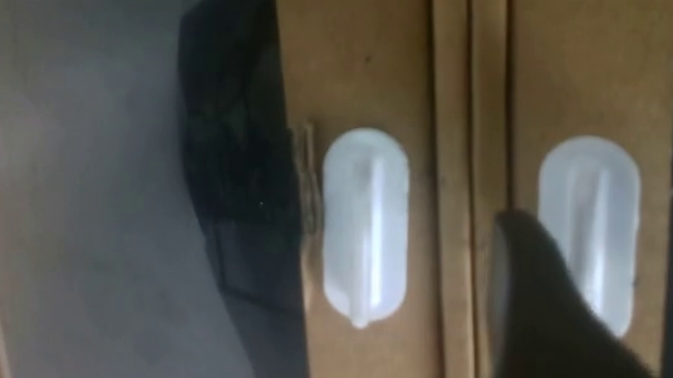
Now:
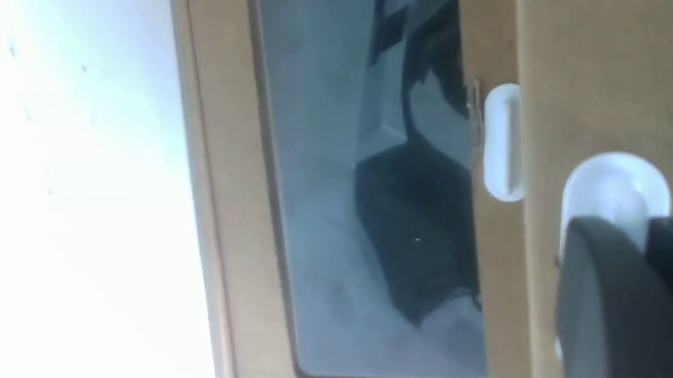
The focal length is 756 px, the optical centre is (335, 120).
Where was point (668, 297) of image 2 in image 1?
on the gripper
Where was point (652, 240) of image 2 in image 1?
on the gripper
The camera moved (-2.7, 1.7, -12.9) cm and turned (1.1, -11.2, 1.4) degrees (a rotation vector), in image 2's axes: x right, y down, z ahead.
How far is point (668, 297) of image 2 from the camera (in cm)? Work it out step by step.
In image 1: it moves with the camera, so can't triangulate
Estimated depth ~ 7.6 cm
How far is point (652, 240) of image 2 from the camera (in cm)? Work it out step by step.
In image 1: it moves with the camera, so can't triangulate
Estimated depth ~ 9.8 cm
